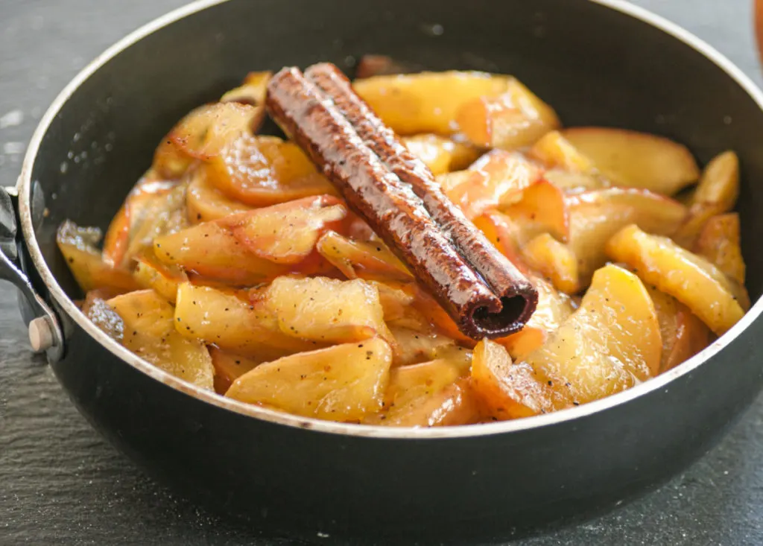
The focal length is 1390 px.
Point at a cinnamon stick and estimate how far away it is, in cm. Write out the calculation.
Pixel: (401, 201)
Edges: (282, 71), (517, 329)
Size in the image = √((517 − 282)² + (329 − 71)²) = 349 px
Actual size ≈ 8.3 cm
Depth = focal length × actual size / size in the image = 1390 × 8.3 / 349 = 33.1 cm
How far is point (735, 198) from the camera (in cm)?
38.1
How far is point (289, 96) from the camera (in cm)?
36.8
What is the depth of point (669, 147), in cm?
40.6
